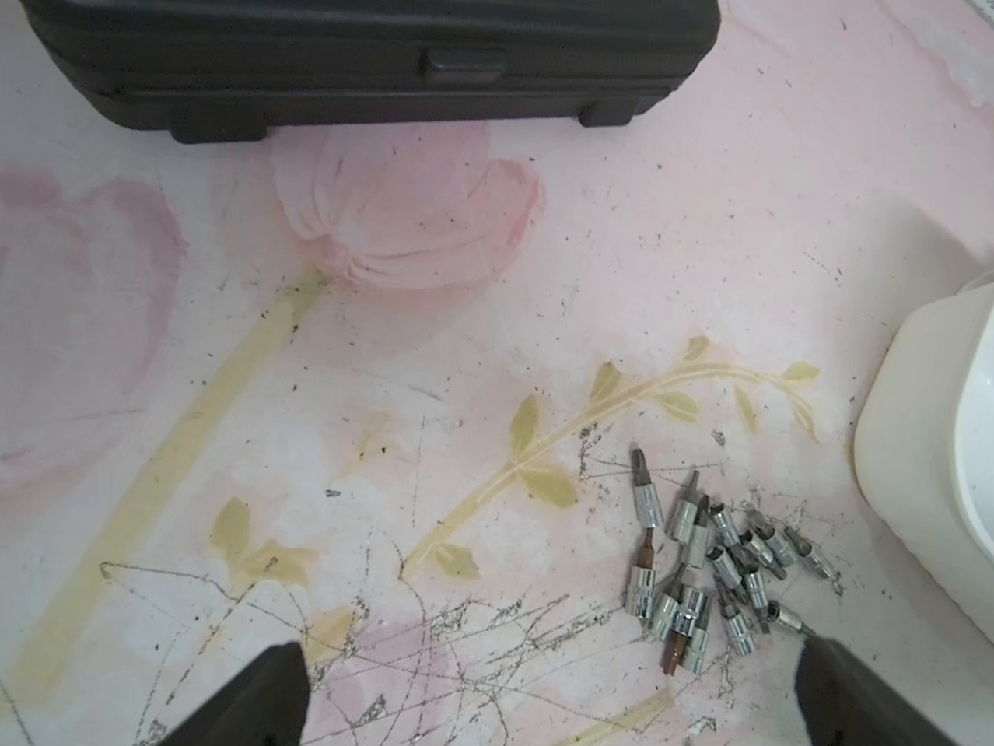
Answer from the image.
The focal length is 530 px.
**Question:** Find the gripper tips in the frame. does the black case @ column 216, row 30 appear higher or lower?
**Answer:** In the frame, the black case @ column 216, row 30 appears higher than the gripper tips.

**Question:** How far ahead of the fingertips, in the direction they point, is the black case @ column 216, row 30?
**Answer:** Around 106 mm forward.

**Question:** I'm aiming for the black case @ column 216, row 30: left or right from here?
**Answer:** Easy: left.

